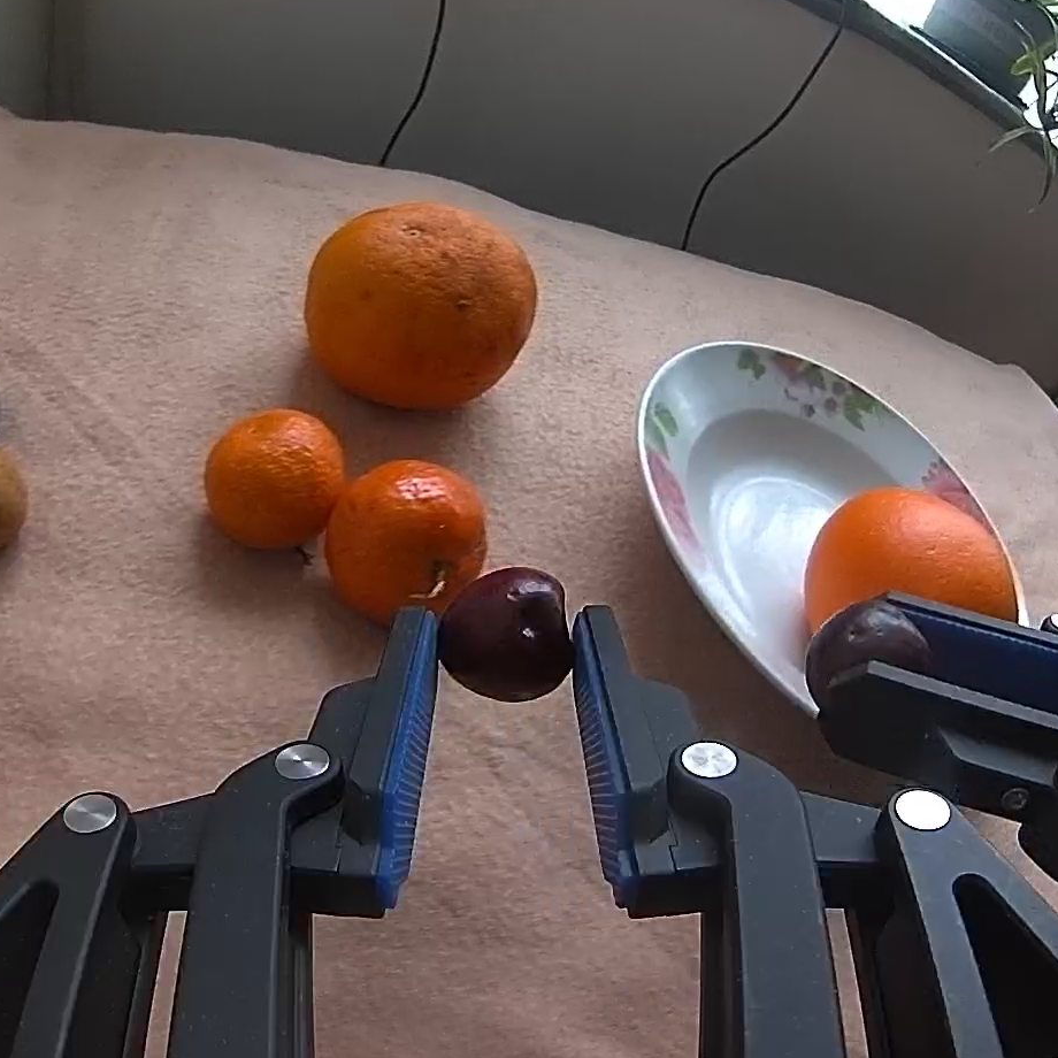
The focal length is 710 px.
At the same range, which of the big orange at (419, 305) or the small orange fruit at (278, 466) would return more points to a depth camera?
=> The big orange.
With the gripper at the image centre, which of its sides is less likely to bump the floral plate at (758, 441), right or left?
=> Left.
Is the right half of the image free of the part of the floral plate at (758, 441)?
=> No.
